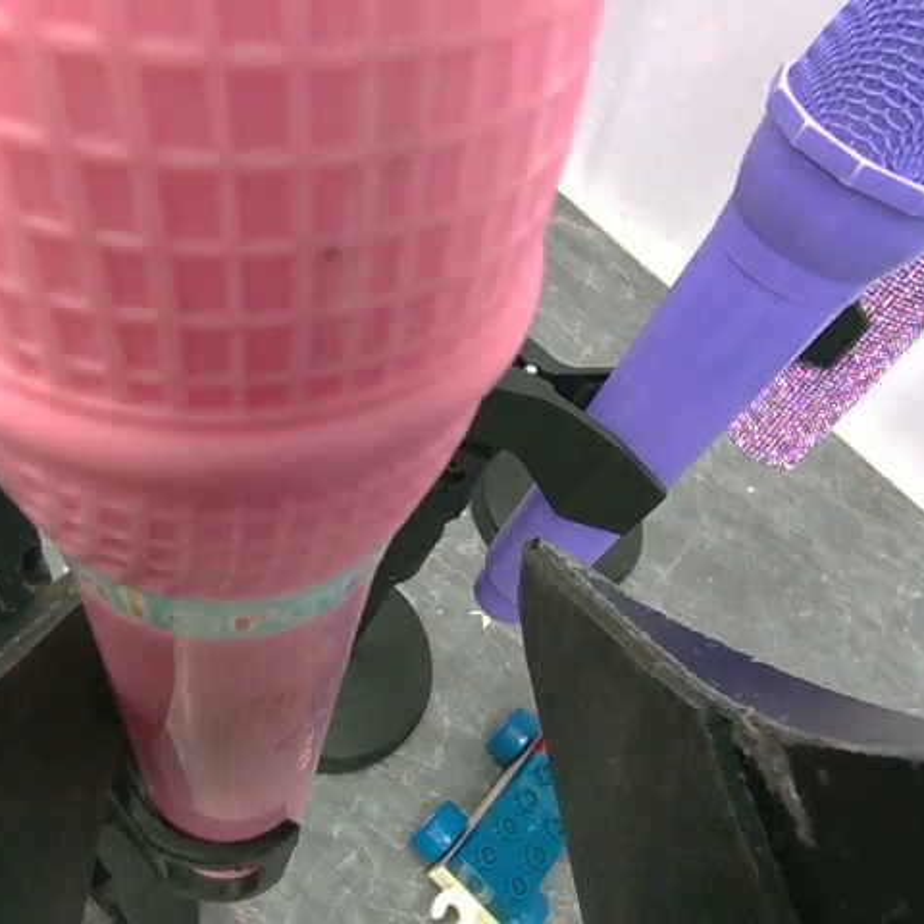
Q1. If the camera focused exactly on the purple microphone at (x=923, y=97), would the pink microphone at (x=208, y=193) be blurred because it lies in front of the focus or behind the focus?
A1. In front of the focus.

Q2. Suppose the purple microphone at (x=923, y=97) and the pink microphone at (x=208, y=193) swapped spots. In the image, which side of the pink microphone at (x=208, y=193) would the purple microphone at (x=923, y=97) then be on: right or left?
A2. Left.

Q3. If the arm jogs its gripper a bit to the right in the camera image, does that move it away from or toward the purple microphone at (x=923, y=97)?
A3. Toward.

